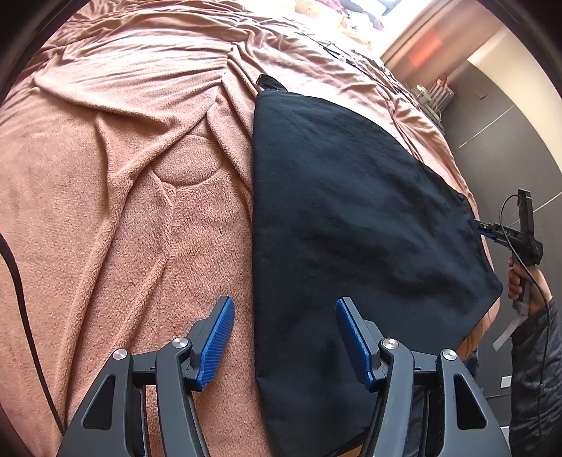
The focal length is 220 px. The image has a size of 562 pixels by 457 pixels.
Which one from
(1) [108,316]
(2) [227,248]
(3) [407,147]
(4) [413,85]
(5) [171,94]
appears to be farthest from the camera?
(4) [413,85]

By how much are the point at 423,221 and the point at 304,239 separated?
0.442 feet

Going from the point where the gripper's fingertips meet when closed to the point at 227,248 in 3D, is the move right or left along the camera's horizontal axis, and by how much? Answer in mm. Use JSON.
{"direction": "left", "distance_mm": 33}

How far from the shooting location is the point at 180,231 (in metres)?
0.119

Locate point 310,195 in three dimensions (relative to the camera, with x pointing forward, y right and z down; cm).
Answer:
(13.8, 1.8, -3.2)

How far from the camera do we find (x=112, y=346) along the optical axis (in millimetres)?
73

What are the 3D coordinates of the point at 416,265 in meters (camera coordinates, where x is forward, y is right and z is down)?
(0.149, 0.108, 0.017)

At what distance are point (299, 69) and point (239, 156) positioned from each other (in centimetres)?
29.2

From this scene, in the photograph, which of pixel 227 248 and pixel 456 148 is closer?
pixel 227 248

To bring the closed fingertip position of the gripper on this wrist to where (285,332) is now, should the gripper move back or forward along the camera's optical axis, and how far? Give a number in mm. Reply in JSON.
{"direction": "back", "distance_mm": 23}

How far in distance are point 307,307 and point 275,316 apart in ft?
0.062

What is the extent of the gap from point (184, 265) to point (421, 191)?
8.63 inches

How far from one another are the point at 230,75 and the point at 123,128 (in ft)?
0.522

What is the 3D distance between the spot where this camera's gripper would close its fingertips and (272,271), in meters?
0.024

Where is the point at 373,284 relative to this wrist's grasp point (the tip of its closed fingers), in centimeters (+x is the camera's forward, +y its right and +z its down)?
(0.6, 6.2, -0.8)

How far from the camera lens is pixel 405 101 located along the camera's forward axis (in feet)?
1.563

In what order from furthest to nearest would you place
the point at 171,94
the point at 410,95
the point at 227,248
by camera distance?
the point at 410,95, the point at 171,94, the point at 227,248

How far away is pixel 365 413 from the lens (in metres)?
0.094

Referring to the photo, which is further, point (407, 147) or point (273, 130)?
point (407, 147)

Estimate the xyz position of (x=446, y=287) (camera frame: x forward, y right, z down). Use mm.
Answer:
(157, 155, 40)

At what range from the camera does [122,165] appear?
108 millimetres

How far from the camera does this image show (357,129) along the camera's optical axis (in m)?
0.187

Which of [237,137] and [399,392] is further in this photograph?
[237,137]

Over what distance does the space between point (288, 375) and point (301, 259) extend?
2.59 inches

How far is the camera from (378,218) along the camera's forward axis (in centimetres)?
15.2

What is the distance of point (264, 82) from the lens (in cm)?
20.7

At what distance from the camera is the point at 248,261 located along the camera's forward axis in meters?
0.130
